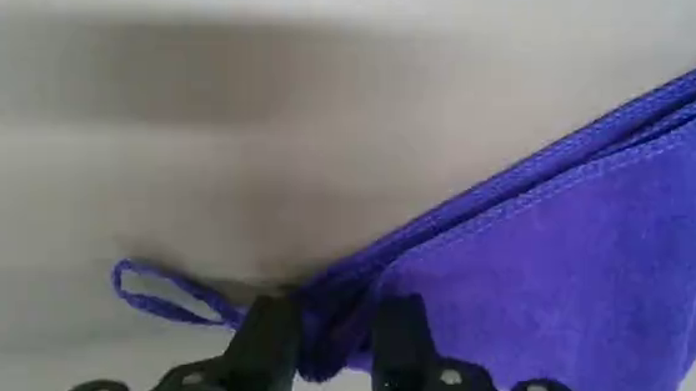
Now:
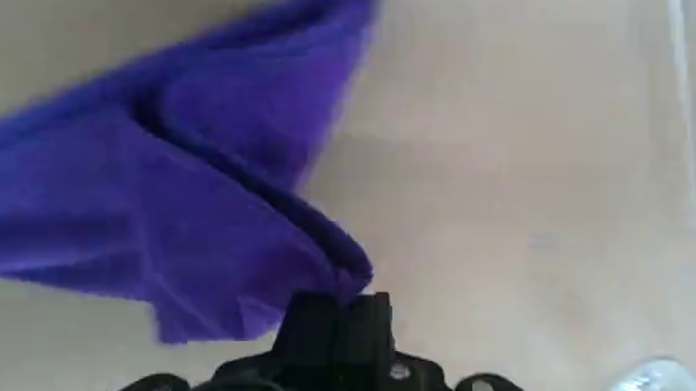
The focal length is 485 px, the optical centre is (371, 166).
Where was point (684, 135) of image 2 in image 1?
out of view
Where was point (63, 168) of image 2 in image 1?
[541, 234]
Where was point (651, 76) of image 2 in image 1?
out of view
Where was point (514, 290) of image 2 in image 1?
out of view
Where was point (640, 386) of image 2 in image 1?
out of view
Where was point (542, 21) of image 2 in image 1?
out of view
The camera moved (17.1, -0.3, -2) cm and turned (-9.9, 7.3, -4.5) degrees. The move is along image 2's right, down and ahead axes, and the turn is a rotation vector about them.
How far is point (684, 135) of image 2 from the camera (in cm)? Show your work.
Match in image 1: out of view, so can't triangulate
Depth ≈ 31.9 cm
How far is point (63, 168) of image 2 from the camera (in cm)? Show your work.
Match in image 1: (541, 234)
Lens distortion: small
With the camera's turn undone = (541, 234) rotated by (9.9, -7.3, 4.5) degrees = (470, 159)
Parallax in x = 470 - 63 = 407 px
Pixels from centre = 470 - 371 = 99 px
Depth = (focal length · move right - pixels from centre · move ahead) / parallax = (485 · 17.1 - 99 · (-2)) / 407 = (8293.5 - (-198)) / 407 = 8491.5 / 407 = 20.9 cm
